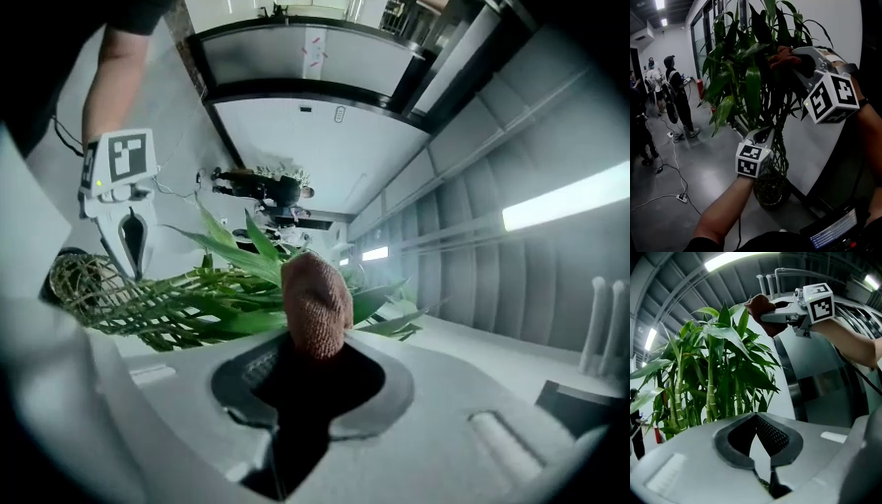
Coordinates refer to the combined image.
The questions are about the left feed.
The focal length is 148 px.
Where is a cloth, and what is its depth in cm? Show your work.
Location: (316, 296)
Opposite edges: (311, 251), (324, 359)
Span in pixels = √((324 − 311)² + (359 − 251)²) = 109 px
Real span ≈ 5.5 cm
Distance = focal length × real span / span in pixels = 148 × 5.5 / 109 = 7.5 cm
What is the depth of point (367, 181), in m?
3.04
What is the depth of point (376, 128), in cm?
173.5
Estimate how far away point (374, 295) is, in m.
0.23
